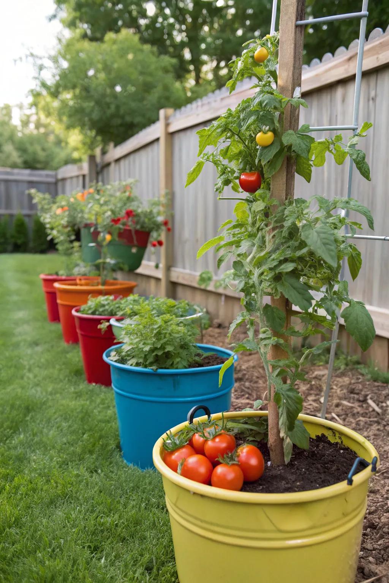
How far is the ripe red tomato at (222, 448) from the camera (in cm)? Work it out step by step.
Edges: (206, 457), (233, 436)
Real span ≈ 9.4 cm
Apparent span = √((233 − 206)² + (457 − 436)²) = 34 px
Focal length ≈ 510 px
Depth = focal length × real span / apparent span = 510 × 9.4 / 34 = 141.0 cm
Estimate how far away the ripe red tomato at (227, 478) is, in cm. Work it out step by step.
Edges: (211, 477), (243, 477)
Real span ≈ 8.2 cm
Apparent span = 243 − 211 = 32 px
Depth = focal length × real span / apparent span = 510 × 8.2 / 32 = 130.7 cm
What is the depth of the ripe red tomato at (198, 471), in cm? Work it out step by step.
Edges: (183, 463), (212, 473)
Real span ≈ 8.0 cm
Apparent span = √((212 − 183)² + (473 − 463)²) = 31 px
Depth = focal length × real span / apparent span = 510 × 8.0 / 31 = 131.6 cm
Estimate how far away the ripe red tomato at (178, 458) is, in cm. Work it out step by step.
Edges: (188, 444), (166, 466)
Real span ≈ 8.4 cm
Apparent span = √((188 − 166)² + (466 − 444)²) = 31 px
Depth = focal length × real span / apparent span = 510 × 8.4 / 31 = 138.2 cm
